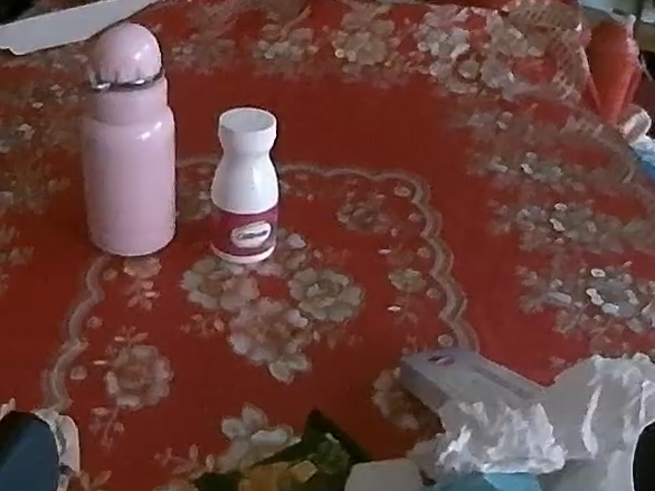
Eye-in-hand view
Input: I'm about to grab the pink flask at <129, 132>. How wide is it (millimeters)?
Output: roughly 64 mm
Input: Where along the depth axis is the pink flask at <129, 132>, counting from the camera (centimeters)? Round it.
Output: roughly 45 cm
